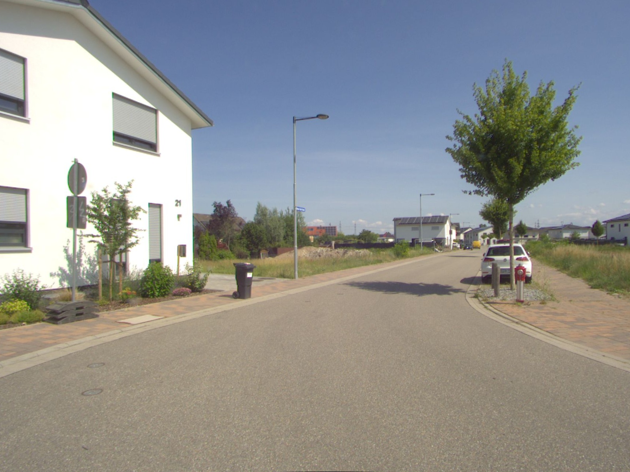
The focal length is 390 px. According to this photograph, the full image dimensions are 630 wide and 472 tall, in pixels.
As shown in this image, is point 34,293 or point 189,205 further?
point 189,205

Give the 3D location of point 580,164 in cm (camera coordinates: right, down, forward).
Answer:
(734, -189, 1044)

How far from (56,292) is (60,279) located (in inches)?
31.4

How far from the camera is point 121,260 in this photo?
1012 cm

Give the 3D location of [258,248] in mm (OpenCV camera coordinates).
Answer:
(-9232, 1959, 63325)

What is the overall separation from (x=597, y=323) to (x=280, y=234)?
2558 inches

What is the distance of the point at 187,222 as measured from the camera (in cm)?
1424

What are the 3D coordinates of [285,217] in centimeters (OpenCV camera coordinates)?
(-589, -348, 7729)

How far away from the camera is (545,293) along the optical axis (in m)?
11.4

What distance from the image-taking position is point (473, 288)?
1383 centimetres

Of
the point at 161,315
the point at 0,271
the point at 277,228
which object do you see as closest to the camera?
the point at 161,315

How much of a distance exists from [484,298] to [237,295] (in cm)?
685

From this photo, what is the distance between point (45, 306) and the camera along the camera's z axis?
8.87 meters

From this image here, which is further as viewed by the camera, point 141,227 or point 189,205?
point 189,205

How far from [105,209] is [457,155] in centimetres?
988

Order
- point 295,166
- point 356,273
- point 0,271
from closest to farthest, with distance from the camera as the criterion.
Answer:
point 0,271 → point 295,166 → point 356,273

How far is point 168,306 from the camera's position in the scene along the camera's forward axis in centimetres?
929

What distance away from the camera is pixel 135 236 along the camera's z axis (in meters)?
12.2

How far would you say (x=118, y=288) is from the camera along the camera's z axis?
10.2 meters

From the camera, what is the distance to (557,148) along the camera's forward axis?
35.0 ft

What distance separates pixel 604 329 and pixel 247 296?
317 inches

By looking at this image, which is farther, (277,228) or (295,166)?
(277,228)

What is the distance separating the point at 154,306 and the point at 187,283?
2.42m
